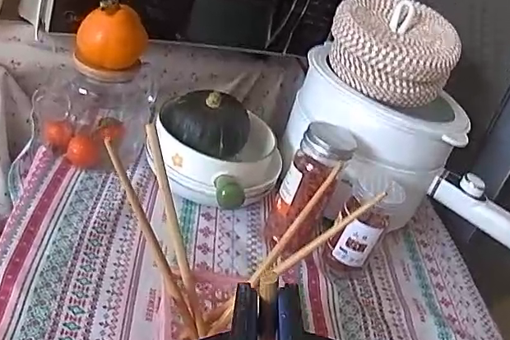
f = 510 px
Question: Give your best guess for how wide the squash at column 209, row 123 is. Use a full sentence.
Answer: A gripper closing on the squash at column 209, row 123 needs an opening of about 10.8 cm.

